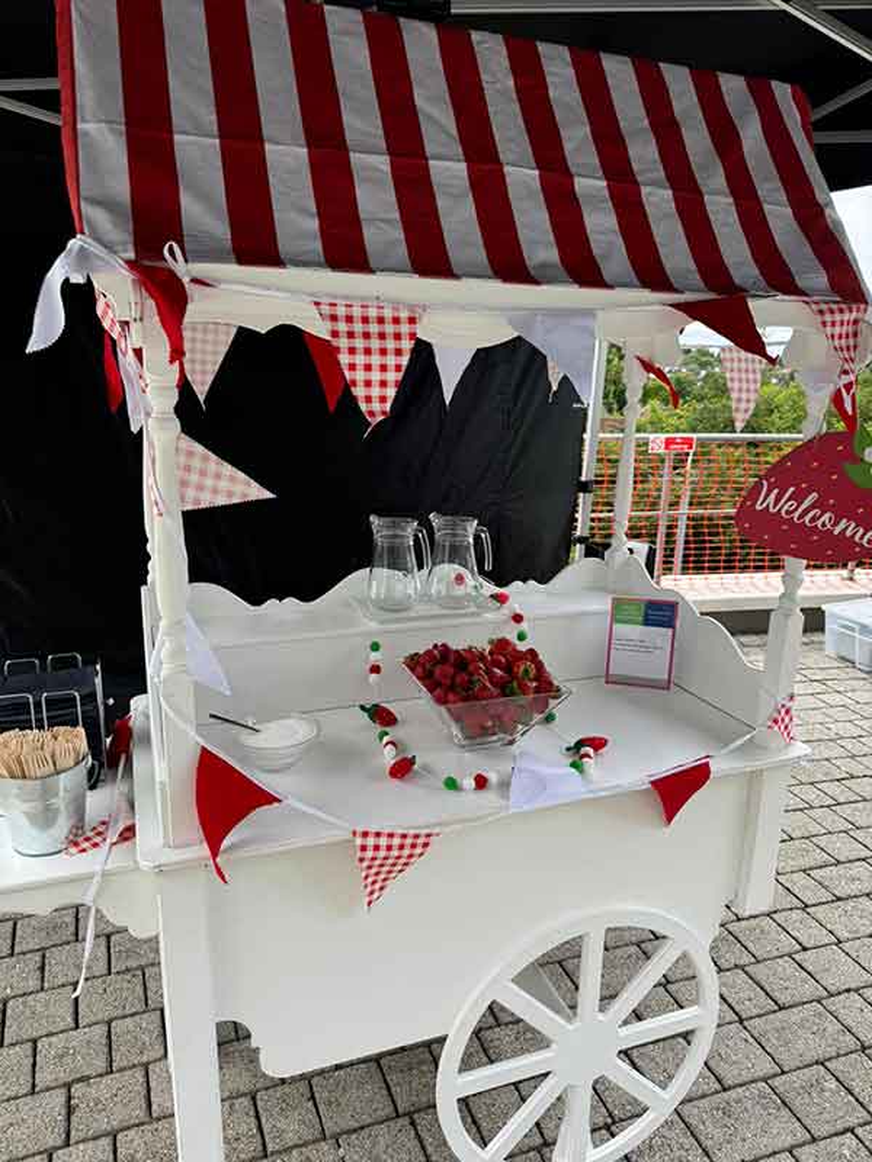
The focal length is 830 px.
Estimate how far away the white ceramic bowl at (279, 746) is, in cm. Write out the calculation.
Endpoints: (243, 753), (318, 733)
True size ≈ 15.0 cm
Size in the image = √((318 − 243)² + (753 − 733)²) = 78 px
Depth = focal length × true size ÷ size in the image = 830 × 15.0 ÷ 78 = 159.6 cm
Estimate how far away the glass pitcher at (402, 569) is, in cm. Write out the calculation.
Endpoints: (399, 517), (396, 612)
True size ≈ 23.2 cm
Size in the image = √((399 − 396)² + (612 − 517)²) = 95 px
Depth = focal length × true size ÷ size in the image = 830 × 23.2 ÷ 95 = 202.7 cm
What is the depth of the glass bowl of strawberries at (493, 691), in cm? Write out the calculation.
Endpoints: (434, 642), (509, 744)
True size ≈ 25.7 cm
Size in the image = √((509 − 434)² + (744 − 642)²) = 127 px
Depth = focal length × true size ÷ size in the image = 830 × 25.7 ÷ 127 = 168.0 cm
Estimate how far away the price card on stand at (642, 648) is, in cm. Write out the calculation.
Endpoints: (641, 597), (641, 687)
True size ≈ 22.2 cm
Size in the image = 687 − 597 = 90 px
Depth = focal length × true size ÷ size in the image = 830 × 22.2 ÷ 90 = 204.7 cm
